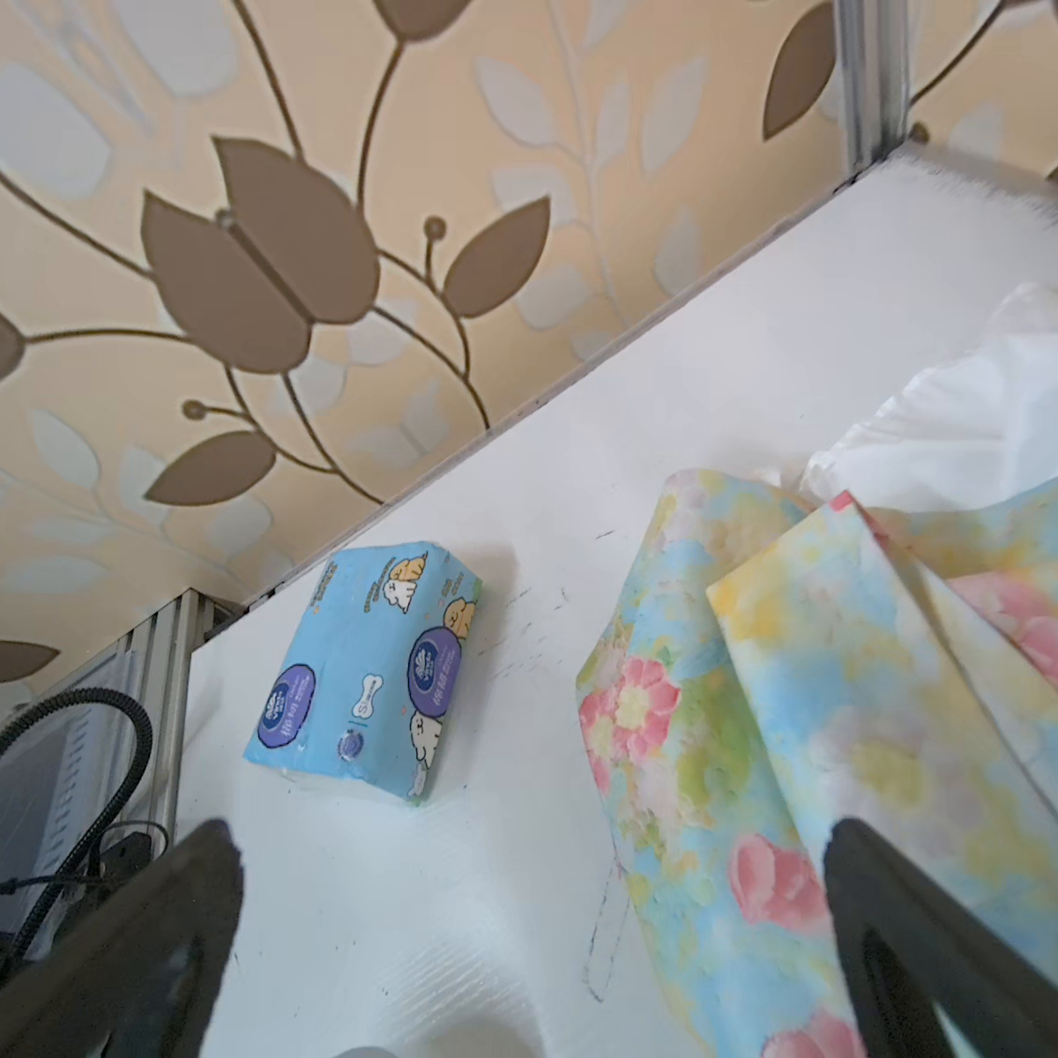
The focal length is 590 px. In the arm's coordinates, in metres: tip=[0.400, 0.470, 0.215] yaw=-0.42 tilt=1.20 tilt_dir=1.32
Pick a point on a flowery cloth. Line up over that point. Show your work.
Flowery cloth: pixel (1056, 681)
Spot straight below the gripper: (714, 959)
Error right in the picture ~ 0.135 m
Error up in the picture ~ 0.067 m
Picture right, in the arm's axes = (cos(yaw), sin(yaw)) = (cos(-0.42), sin(-0.42)) = (0.913, -0.408)
Picture up, in the arm's axes = (-sin(yaw), cos(yaw)) = (0.408, 0.913)
Move = error right * picture right + error up * picture up = 0.135 * (0.913, -0.408) + 0.067 * (0.408, 0.913) = (0.151, 0.006) m
New position = tip + move = (0.400, 0.470) + (0.151, 0.006) = (0.551, 0.476) m
Length of the move = sqrt(0.151**2 + 0.006**2) = 0.151 m
Lined up before moving (within 0.02 m)? 0.151 >= 0.02, so no
